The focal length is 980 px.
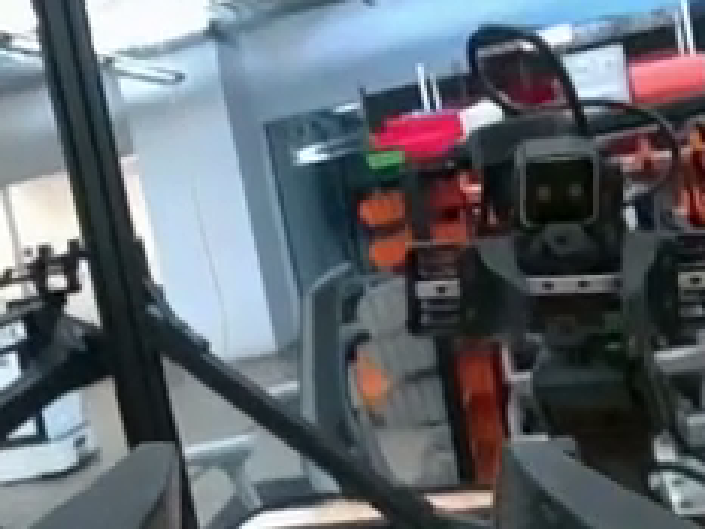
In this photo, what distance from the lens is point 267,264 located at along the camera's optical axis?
5.095 metres

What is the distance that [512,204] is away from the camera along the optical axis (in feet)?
1.972

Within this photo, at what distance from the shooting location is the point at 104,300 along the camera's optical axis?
0.784 meters

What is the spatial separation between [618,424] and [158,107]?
468.8 cm

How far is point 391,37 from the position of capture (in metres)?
5.048

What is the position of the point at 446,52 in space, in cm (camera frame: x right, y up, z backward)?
(44.3, 104.4, -500.7)

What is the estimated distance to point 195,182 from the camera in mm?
5136

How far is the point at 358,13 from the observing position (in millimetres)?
5068

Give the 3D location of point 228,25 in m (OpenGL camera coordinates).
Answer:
(-0.667, 1.248, -5.163)

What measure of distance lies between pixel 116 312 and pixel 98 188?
10.2cm

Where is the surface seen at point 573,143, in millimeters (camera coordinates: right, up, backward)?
(129, 71, -607)

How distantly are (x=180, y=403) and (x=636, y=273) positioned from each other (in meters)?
0.442

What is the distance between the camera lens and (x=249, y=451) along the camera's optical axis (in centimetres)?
228.0

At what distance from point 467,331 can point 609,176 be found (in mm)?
126

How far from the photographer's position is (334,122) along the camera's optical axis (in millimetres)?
5094

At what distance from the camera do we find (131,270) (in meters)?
0.784
